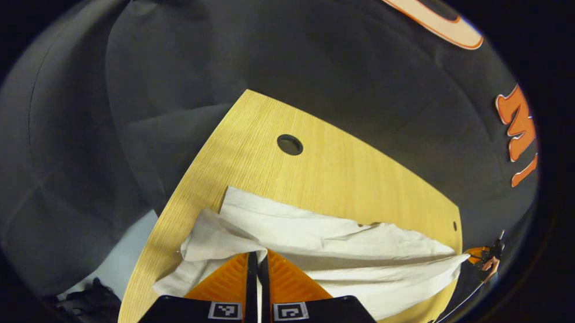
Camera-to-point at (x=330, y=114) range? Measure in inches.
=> 18
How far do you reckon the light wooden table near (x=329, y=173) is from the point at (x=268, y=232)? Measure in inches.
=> 8
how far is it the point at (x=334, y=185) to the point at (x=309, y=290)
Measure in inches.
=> 11
